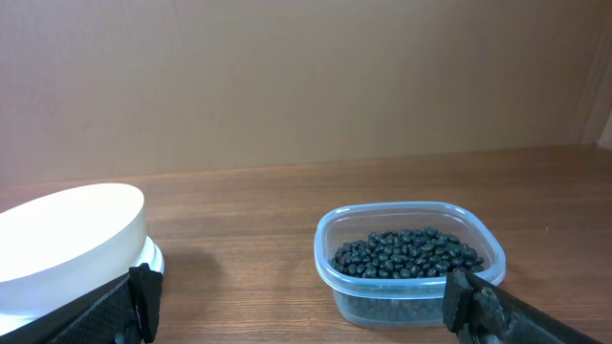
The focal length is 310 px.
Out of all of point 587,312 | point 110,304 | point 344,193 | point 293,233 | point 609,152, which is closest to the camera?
point 110,304

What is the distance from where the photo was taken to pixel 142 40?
53.8 centimetres

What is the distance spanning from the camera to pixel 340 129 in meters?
0.602

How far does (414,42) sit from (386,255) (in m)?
0.401

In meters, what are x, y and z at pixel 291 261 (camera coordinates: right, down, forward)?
(-0.014, 0.109, 0.377)

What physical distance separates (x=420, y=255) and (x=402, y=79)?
0.375 m

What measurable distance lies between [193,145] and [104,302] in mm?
584

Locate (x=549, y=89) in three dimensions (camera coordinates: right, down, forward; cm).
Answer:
(45.0, -15.0, 56.0)

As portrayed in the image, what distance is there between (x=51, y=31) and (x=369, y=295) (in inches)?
26.16

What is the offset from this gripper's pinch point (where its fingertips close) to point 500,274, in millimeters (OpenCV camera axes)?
(157, 47, 148)

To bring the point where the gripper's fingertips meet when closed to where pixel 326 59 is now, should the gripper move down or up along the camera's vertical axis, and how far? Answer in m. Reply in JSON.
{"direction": "up", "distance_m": 0.232}

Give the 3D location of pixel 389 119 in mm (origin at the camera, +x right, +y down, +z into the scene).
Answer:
(166, -98, 591)

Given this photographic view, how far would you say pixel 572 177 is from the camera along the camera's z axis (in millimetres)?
494

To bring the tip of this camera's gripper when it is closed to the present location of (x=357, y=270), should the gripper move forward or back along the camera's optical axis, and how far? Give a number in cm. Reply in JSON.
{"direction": "forward", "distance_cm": 19.0}

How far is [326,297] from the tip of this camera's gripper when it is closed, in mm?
249

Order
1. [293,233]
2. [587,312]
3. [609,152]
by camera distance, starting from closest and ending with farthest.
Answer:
[587,312]
[293,233]
[609,152]

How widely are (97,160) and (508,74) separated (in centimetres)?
81.6

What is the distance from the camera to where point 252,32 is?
0.528 m

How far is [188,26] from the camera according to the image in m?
0.526

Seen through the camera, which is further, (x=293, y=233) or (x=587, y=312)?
(x=293, y=233)

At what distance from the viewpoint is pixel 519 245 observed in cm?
36.6

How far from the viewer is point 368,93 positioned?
57.0 cm

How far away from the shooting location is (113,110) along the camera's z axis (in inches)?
23.41

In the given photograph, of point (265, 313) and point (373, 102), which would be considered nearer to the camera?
point (265, 313)

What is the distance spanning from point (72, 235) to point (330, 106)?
1.444 ft

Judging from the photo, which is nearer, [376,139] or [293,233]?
[293,233]

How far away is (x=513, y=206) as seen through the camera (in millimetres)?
437
